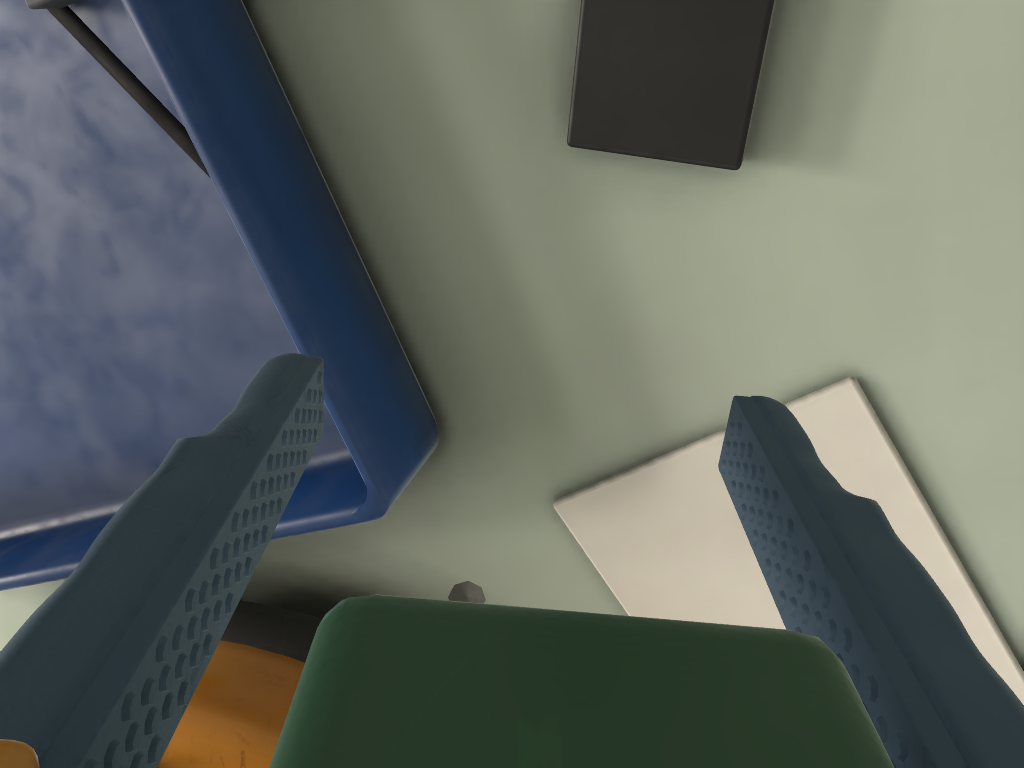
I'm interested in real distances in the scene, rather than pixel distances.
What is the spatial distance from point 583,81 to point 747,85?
0.05 metres

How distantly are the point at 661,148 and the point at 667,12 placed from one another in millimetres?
42

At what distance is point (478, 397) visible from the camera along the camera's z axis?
1.205 ft

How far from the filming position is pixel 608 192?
31.0cm

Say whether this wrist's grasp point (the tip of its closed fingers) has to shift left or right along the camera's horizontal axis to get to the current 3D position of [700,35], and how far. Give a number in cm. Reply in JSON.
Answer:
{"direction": "right", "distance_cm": 5.6}

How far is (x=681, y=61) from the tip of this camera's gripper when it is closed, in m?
0.15

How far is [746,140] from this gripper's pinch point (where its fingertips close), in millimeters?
154

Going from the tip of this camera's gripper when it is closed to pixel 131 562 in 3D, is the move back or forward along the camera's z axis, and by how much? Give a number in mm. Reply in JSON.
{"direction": "back", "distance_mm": 69}

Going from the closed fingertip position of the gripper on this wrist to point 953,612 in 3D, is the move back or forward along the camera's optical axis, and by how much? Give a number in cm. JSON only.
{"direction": "back", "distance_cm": 6.2}

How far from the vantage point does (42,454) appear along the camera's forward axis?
0.46m

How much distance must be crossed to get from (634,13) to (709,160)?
52mm

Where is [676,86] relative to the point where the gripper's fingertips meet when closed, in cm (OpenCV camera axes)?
(5.1, -10.2, 10.2)

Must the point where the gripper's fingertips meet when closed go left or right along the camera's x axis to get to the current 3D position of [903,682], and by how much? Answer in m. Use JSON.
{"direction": "right", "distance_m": 0.041}

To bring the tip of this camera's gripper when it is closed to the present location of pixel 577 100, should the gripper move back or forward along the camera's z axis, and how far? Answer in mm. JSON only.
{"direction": "forward", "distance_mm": 113}

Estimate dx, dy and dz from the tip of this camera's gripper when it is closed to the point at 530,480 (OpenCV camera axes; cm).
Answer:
(0.6, 3.8, 20.9)

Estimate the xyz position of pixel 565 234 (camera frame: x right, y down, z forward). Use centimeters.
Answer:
(2.1, -5.8, 32.2)

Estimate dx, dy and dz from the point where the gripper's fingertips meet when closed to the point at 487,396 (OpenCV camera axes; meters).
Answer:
(-0.013, 0.000, 0.197)

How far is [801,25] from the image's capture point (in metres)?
0.27

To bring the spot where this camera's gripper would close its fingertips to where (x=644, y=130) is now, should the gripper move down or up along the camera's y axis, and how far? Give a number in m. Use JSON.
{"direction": "up", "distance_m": 0.091}

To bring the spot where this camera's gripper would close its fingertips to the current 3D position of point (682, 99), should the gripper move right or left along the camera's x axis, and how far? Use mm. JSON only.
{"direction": "right", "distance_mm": 53}
